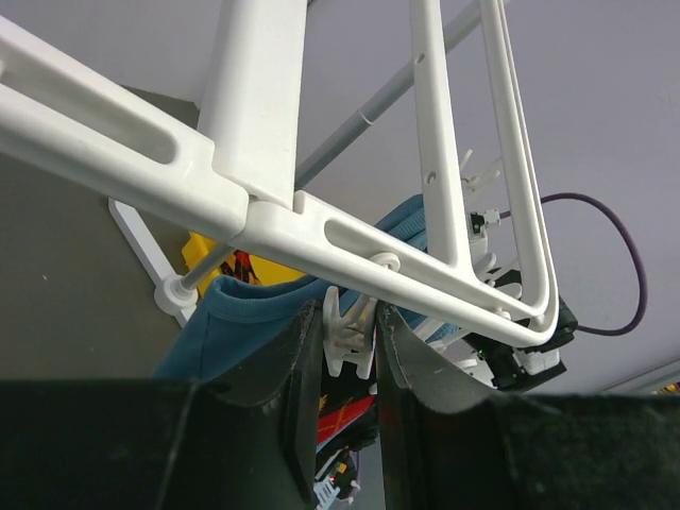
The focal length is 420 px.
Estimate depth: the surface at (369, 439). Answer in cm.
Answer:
~59.3 cm
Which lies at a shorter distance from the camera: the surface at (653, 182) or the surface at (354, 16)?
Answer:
the surface at (653, 182)
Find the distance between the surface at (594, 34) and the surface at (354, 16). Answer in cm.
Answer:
~44.7 cm
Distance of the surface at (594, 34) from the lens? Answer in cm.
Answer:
~69.1 cm
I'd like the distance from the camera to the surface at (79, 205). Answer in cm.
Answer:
~60.5 cm
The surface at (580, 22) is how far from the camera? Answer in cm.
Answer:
~69.6 cm
